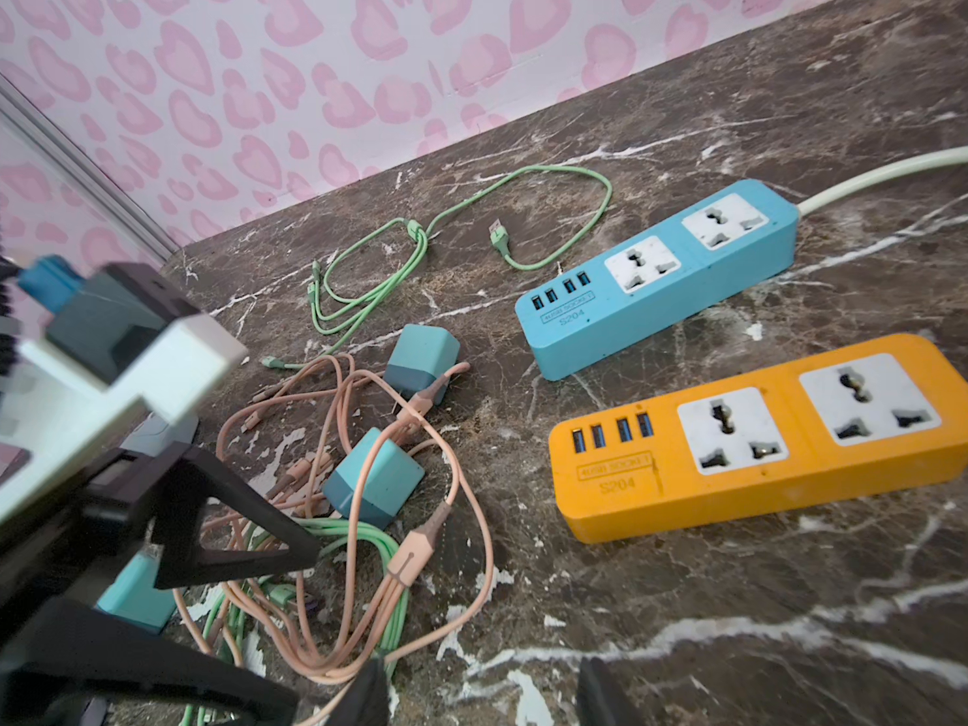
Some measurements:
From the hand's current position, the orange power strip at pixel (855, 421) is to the right.
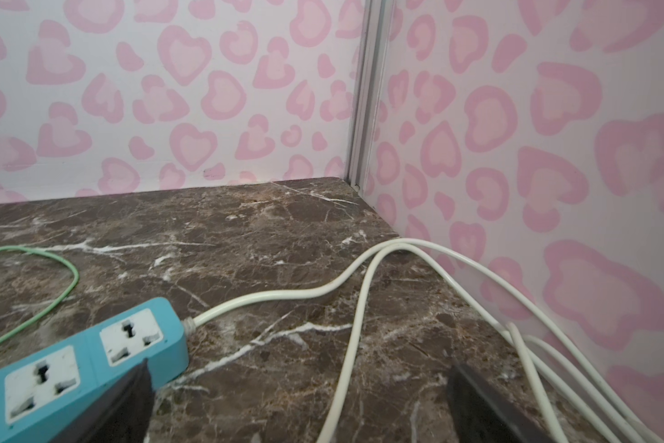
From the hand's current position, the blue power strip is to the left.
